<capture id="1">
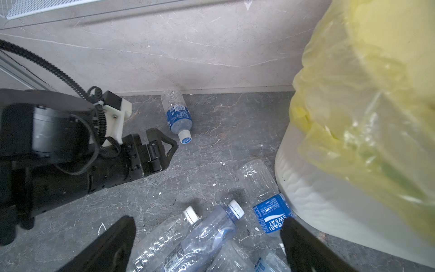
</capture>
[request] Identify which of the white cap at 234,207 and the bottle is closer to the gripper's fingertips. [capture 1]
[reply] white cap
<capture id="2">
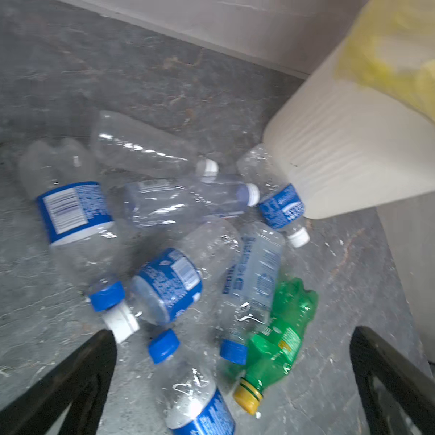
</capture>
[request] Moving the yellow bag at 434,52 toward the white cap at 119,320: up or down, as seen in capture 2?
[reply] down
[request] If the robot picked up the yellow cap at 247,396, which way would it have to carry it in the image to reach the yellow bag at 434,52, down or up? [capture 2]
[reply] up
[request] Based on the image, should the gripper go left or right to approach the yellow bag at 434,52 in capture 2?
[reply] right
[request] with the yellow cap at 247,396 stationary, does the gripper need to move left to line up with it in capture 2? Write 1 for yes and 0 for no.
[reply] 0
